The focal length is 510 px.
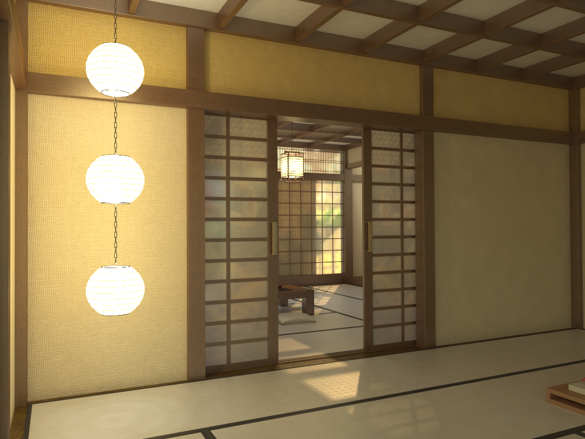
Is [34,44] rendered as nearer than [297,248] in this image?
Yes

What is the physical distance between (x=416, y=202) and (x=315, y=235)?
18.2 ft

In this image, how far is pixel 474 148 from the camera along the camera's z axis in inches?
218

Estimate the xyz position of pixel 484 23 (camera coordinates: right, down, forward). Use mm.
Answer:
(1674, -1709, 4426)

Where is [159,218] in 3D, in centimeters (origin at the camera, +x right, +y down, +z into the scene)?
(-107, -1, 407)

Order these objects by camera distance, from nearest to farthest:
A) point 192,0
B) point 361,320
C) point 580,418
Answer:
point 580,418
point 192,0
point 361,320

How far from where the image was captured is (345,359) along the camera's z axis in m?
4.77

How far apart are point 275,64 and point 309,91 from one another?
0.39m

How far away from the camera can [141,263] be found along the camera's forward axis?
4.01 m

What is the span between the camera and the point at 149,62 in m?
4.06

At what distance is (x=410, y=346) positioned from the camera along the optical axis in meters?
5.25

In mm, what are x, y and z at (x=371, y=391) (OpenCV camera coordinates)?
(591, 1292, 3814)

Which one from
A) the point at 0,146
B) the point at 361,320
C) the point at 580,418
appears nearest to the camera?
the point at 0,146

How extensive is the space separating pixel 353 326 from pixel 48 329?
144 inches

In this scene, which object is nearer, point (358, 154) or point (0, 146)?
point (0, 146)

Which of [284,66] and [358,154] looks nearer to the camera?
[284,66]

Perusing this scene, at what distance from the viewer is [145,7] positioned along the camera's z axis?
3983mm

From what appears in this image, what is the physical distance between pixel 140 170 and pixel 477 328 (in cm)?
403

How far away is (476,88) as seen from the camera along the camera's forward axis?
5.56 meters

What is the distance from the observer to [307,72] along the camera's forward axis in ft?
15.3

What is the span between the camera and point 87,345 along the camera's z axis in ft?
12.6

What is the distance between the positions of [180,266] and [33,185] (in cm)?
124

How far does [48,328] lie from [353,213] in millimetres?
8091
